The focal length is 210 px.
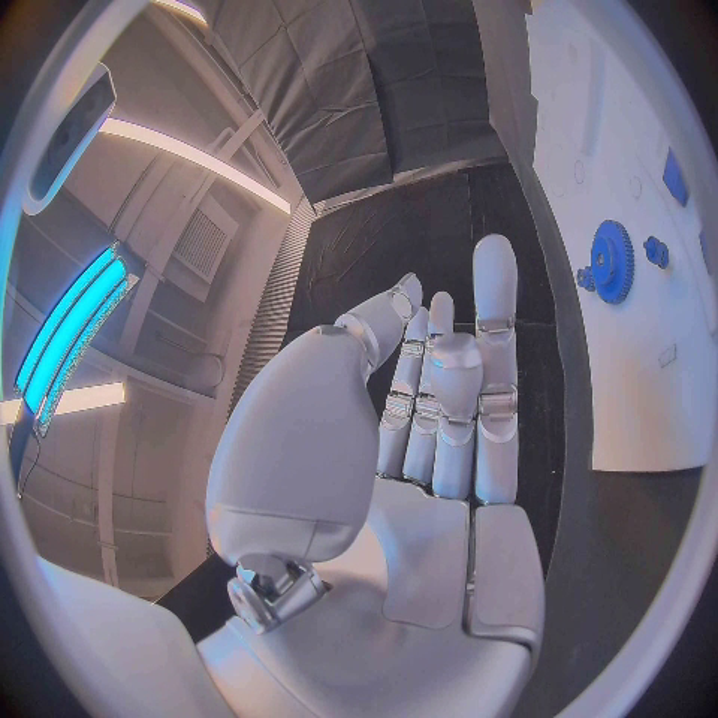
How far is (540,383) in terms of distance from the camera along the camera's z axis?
1.729ft

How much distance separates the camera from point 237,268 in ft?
5.11

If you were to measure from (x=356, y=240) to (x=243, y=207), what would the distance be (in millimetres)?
1508

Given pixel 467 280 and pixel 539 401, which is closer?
pixel 539 401

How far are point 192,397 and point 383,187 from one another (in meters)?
1.75

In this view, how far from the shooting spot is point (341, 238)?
1084 mm

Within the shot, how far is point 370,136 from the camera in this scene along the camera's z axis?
795 millimetres

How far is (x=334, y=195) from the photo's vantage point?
113.4cm

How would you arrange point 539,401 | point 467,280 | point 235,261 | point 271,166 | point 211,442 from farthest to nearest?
point 271,166
point 235,261
point 211,442
point 467,280
point 539,401

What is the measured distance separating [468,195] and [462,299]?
486 millimetres

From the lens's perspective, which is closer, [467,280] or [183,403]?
[467,280]

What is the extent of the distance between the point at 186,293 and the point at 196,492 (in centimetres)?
126.4

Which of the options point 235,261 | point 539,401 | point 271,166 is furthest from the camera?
point 271,166

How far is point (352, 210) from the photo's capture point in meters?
1.12

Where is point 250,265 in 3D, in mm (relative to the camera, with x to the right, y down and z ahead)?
(-969, -660, 1533)

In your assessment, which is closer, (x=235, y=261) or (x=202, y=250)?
(x=202, y=250)

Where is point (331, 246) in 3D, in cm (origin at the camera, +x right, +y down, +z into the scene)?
(-18.1, -53.6, 110.9)

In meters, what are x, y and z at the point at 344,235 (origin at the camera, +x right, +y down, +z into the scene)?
(-0.100, -0.573, 1.077)

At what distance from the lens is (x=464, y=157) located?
0.79 meters

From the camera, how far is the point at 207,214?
51.32 inches

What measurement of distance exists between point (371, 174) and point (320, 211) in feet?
1.52

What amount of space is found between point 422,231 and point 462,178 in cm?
36.6

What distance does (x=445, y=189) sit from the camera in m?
0.85
